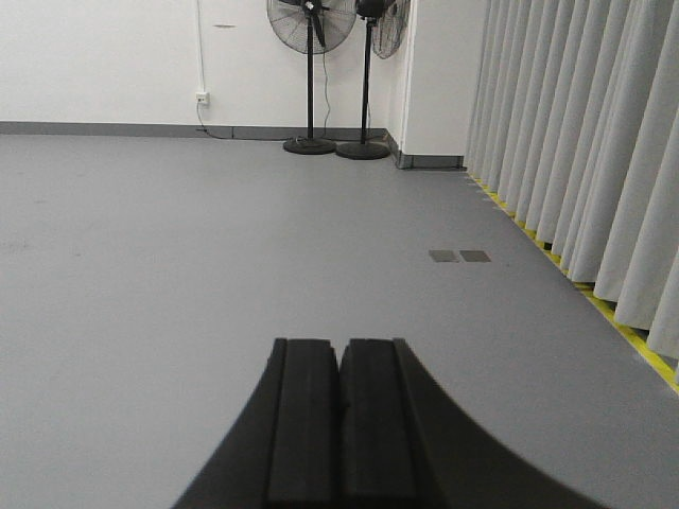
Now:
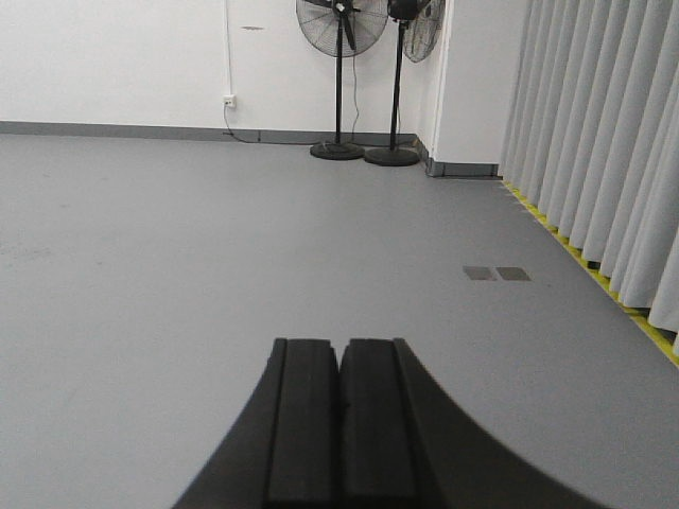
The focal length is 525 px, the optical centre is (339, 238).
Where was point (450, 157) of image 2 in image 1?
[418, 150]
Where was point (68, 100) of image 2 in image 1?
[40, 98]
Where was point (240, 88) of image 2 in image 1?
[213, 85]
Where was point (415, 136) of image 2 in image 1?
[385, 130]
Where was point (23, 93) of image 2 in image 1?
out of view
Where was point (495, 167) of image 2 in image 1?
[461, 158]
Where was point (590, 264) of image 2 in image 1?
[545, 245]
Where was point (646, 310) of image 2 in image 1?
[592, 284]
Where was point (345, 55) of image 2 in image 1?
[315, 52]
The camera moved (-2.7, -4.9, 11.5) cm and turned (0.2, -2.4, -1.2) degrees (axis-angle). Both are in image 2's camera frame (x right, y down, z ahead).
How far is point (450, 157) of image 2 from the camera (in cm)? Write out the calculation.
Same point in image 1: (418, 150)
Lens distortion: small
Corrected for the turn = (418, 150) rotated by (-0.2, 2.4, 1.2) degrees = (442, 153)
Parallax in x = 442 − 450 = -8 px, too small to triangulate
Depth ≈ 330.4 cm
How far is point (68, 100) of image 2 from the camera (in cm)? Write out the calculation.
Same point in image 1: (40, 98)
Lens distortion: small
Corrected for the turn = (40, 98) rotated by (-0.2, 2.4, 1.2) degrees = (72, 97)
Parallax in x = 72 − 68 = 4 px, too small to triangulate
Depth ≈ 395.8 cm
